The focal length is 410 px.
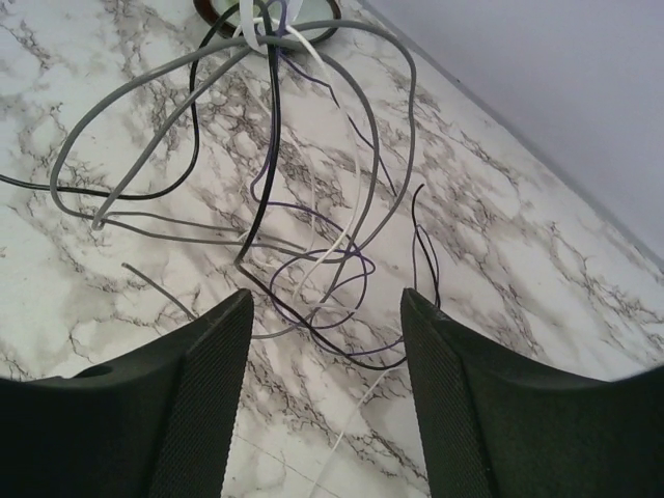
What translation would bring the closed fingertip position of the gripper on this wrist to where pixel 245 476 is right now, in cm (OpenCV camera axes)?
(-5.6, 13.8, 13.0)

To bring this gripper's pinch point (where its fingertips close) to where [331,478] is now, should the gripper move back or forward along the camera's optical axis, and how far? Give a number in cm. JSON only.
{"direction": "forward", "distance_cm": 14.0}

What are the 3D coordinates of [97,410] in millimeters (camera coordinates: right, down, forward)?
(-30, 20, 51)

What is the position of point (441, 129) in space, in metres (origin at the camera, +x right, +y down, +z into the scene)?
(0.139, -0.158, 0.527)

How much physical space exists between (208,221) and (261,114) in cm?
16.7

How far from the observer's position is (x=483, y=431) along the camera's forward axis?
6.9 cm

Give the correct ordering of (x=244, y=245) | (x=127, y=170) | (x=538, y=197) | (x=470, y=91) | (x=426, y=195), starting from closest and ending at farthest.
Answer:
(x=244, y=245) < (x=127, y=170) < (x=426, y=195) < (x=538, y=197) < (x=470, y=91)

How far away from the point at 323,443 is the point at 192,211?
0.238m

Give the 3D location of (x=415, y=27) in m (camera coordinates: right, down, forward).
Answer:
(0.132, -0.363, 0.657)

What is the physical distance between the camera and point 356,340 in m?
0.348

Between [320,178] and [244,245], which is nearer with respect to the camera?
[244,245]

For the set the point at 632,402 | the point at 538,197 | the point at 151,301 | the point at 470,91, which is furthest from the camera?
the point at 470,91

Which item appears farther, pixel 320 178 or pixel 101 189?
pixel 320 178

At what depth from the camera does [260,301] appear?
0.352 m

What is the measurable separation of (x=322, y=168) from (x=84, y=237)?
0.240 meters

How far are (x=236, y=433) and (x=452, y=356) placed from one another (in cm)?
25.2

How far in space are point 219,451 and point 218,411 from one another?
0.037ft

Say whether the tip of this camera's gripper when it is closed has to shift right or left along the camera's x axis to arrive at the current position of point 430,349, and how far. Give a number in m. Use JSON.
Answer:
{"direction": "right", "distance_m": 0.031}

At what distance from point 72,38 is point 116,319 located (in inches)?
15.09

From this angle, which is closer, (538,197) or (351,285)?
(351,285)

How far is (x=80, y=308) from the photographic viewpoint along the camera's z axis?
31.9 cm

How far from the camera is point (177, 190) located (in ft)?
1.305

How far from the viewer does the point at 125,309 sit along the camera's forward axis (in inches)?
12.80

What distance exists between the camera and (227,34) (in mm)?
517

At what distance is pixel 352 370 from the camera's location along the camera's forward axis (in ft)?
1.095

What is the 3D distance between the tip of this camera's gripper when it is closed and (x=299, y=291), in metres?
0.217

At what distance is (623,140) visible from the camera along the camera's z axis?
0.487 metres
